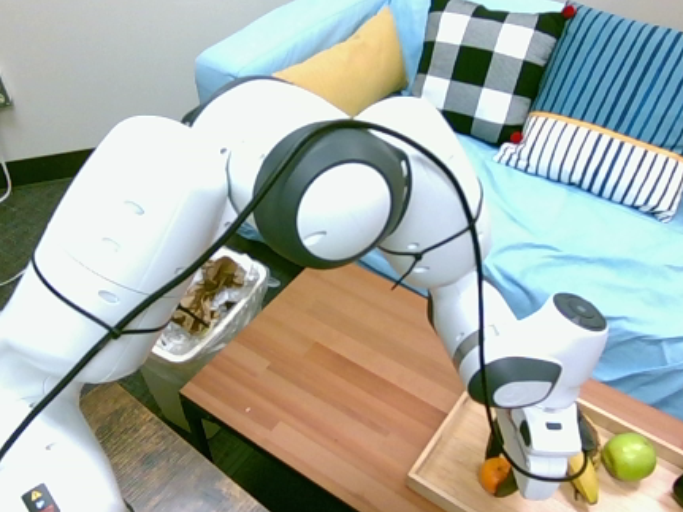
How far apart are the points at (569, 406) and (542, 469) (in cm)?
8.7
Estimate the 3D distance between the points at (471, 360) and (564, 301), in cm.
12.9
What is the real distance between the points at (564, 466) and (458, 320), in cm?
23.2
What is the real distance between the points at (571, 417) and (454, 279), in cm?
36.0
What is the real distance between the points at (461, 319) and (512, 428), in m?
0.22
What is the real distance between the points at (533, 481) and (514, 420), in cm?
10.0
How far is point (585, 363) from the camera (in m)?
0.76
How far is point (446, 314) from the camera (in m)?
0.80
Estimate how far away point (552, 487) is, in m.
0.82
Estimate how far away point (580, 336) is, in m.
0.73
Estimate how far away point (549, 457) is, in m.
0.81
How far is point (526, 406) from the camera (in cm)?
75.4
